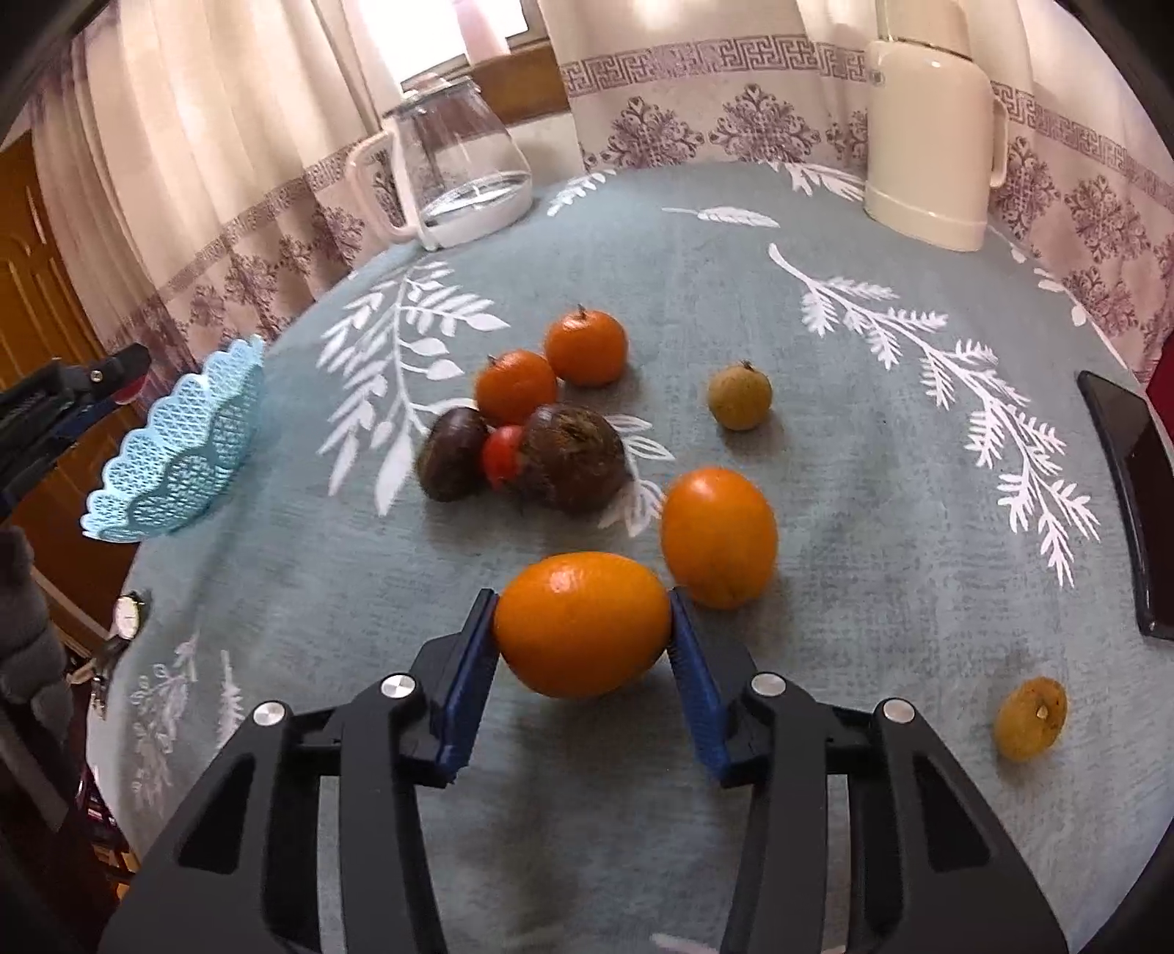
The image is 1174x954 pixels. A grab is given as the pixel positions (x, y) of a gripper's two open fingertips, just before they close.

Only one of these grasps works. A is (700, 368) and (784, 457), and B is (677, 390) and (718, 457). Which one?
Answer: A

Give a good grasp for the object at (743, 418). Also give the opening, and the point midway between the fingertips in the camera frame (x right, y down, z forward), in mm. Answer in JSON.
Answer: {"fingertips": [[719, 470], [751, 356]], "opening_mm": 71, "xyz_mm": [64, -32, 179]}

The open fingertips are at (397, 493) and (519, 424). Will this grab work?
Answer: Yes

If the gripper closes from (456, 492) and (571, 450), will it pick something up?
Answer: No

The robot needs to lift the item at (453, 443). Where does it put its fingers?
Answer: [[500, 410], [577, 530]]

